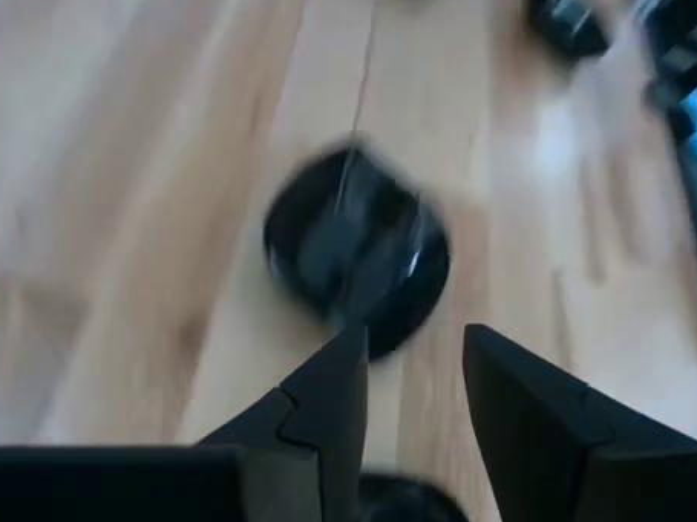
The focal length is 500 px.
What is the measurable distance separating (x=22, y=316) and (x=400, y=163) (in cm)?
19.2

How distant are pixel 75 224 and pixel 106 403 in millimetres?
73

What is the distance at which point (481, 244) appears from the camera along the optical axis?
0.912 ft

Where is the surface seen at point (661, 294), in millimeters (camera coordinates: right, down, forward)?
(208, 22, 317)

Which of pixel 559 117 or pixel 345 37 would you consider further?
pixel 559 117

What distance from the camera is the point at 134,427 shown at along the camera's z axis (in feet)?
0.59

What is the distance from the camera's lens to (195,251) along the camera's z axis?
21.5 cm

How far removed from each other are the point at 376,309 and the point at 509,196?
14.8 centimetres

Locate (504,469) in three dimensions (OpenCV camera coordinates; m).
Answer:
(0.026, 0.035, 0.081)

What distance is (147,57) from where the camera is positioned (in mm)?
250

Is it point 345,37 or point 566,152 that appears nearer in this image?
point 345,37

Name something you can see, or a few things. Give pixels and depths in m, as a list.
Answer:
- wavy round plate (357, 251): 0.204 m

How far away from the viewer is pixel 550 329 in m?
0.27

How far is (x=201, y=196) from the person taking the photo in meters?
0.23

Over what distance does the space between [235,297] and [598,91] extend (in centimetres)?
35.2

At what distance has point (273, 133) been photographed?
25.8cm

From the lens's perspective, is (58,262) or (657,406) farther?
(657,406)

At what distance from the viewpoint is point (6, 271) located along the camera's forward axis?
0.611 ft
